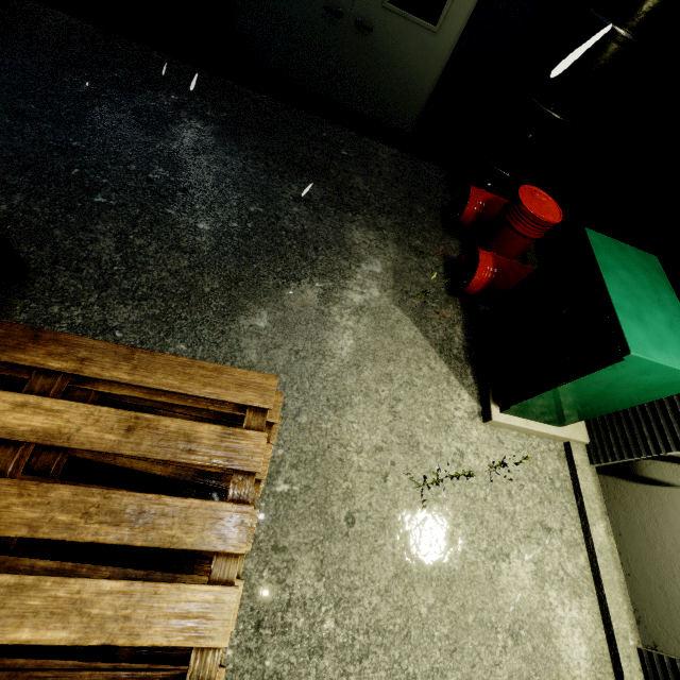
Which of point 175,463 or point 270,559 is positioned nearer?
point 175,463

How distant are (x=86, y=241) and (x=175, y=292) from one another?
3.07 feet

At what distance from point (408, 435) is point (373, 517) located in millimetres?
818

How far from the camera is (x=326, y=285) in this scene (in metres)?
3.82

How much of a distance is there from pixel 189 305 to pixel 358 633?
9.76 ft

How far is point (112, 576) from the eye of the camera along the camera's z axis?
1371mm

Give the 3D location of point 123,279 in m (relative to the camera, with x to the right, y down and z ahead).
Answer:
(-1.97, -0.55, 3.11)

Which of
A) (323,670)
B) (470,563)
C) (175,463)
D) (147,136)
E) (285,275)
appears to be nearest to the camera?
(175,463)

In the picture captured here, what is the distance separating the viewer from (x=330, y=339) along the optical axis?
11.5 ft

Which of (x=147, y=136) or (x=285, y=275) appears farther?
(x=147, y=136)

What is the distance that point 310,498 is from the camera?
2.75 m

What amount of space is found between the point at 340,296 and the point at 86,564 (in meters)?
2.99

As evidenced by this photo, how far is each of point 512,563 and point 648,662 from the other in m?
1.26

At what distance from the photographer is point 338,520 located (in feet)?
8.98

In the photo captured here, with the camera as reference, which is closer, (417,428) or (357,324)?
(417,428)

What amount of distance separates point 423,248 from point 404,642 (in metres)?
4.15

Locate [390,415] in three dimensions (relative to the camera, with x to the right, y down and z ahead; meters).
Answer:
(0.49, 0.74, 3.32)

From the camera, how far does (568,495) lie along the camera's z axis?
3541 mm

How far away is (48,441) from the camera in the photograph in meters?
1.33

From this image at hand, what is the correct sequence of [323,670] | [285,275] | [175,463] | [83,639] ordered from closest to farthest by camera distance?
[83,639] < [175,463] < [323,670] < [285,275]

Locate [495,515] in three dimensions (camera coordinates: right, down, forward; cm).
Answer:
(146, 165, 318)

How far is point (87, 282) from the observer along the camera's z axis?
2992 millimetres

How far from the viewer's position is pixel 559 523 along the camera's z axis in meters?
3.36
